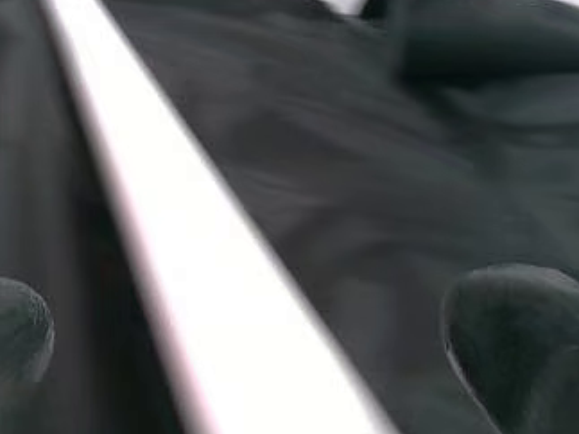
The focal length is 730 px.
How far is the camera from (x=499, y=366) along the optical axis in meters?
0.093

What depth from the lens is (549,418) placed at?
0.082 m

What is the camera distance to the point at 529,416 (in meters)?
0.085

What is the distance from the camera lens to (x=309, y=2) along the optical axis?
552 millimetres

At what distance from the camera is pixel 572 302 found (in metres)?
0.086

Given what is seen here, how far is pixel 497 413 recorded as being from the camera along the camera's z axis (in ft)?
0.311

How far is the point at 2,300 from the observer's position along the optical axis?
0.085 metres
